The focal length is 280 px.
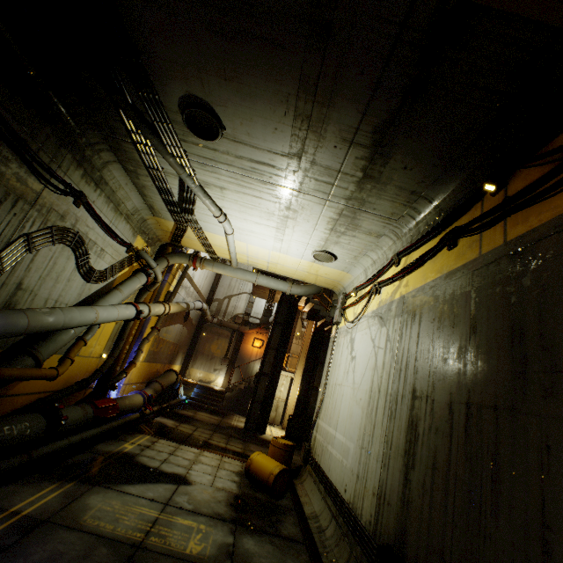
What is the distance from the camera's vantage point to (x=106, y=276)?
9016mm

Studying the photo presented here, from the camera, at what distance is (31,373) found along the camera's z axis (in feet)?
19.0

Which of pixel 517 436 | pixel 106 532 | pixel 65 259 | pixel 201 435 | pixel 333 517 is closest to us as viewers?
pixel 517 436

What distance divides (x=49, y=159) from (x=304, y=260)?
7444 millimetres

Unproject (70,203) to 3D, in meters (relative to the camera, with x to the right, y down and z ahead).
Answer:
(-5.17, -1.91, 6.91)

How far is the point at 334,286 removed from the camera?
11.9m

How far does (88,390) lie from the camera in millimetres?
10023

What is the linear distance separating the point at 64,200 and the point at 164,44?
4482mm

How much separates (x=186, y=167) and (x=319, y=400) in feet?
29.4

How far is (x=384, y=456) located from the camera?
16.6 feet

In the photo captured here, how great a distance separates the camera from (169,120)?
18.2ft

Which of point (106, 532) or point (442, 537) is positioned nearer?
point (442, 537)

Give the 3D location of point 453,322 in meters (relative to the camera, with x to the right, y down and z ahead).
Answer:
(2.60, 0.62, 4.26)

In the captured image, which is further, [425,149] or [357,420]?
[357,420]

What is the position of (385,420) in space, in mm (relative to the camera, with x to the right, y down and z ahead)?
(1996, 2670, 5391)

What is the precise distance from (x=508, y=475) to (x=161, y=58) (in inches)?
280

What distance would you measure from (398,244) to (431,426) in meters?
4.44

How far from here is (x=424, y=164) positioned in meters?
5.04

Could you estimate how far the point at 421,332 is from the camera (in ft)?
16.5

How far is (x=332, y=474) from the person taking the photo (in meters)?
7.27

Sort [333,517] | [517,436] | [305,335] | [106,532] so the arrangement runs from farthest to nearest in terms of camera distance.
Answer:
1. [305,335]
2. [333,517]
3. [106,532]
4. [517,436]

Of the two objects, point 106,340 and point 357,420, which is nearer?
point 357,420

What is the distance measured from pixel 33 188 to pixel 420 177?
7.80 m
